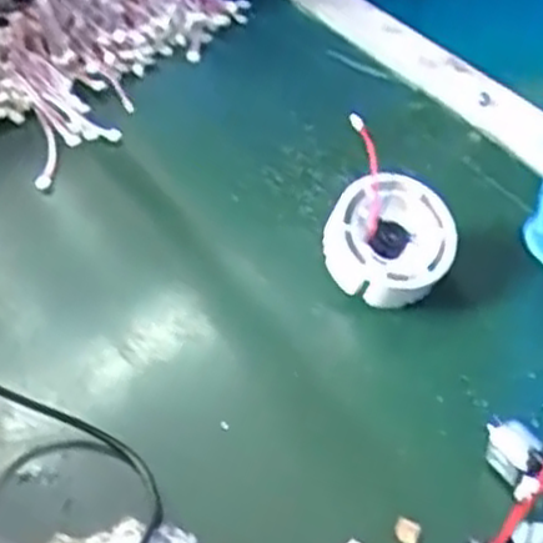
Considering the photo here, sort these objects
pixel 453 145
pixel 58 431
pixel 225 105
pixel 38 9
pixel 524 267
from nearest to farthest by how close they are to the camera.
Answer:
pixel 58 431, pixel 524 267, pixel 453 145, pixel 225 105, pixel 38 9

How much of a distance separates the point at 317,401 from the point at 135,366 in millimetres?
99

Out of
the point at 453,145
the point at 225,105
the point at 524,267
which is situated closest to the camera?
the point at 524,267

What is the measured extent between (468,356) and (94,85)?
0.984ft

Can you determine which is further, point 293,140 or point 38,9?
point 38,9

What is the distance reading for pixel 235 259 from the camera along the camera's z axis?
45.6 cm

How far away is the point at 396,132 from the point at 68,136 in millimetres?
184

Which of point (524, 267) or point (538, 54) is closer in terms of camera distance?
point (524, 267)

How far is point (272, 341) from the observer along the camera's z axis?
0.42 meters

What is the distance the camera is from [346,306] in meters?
0.42

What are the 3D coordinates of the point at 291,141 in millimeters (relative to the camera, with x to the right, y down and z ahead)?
(12, -70, 506)

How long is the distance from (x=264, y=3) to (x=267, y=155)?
18.0 cm

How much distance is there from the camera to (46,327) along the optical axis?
18.23 inches

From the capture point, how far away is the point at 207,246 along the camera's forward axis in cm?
47.0

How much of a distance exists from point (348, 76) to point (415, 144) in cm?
7.5

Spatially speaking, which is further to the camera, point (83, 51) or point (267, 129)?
point (83, 51)

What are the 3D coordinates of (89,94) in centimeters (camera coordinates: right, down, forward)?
(-10.6, -10.3, 55.6)

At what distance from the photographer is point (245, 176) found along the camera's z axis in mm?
495

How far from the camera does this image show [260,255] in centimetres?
45.4

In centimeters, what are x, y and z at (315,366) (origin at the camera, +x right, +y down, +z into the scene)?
(1.9, 4.2, 39.6)

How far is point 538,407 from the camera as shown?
36.0cm

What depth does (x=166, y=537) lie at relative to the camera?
0.32 meters

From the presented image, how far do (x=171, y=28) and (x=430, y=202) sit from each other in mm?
266
